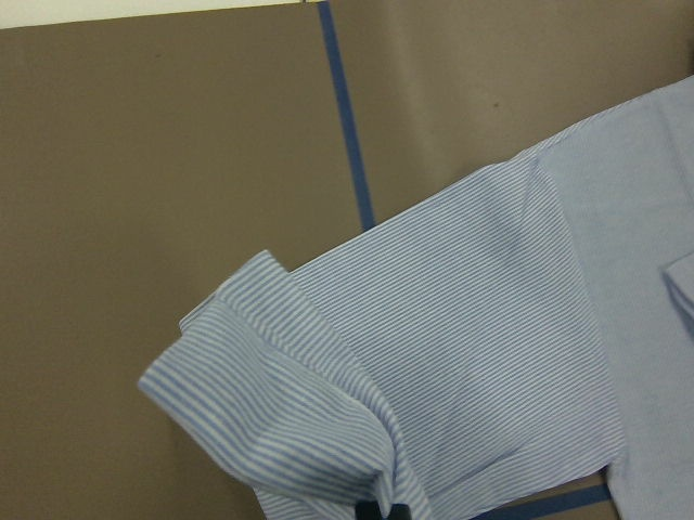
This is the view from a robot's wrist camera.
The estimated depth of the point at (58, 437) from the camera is 11.3 inches.
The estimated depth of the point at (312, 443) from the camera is 8.7 inches.
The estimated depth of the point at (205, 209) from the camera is 13.3 inches.
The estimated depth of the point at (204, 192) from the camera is 13.4 inches.
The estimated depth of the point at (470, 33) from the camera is 16.0 inches.
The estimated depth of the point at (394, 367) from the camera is 12.2 inches.
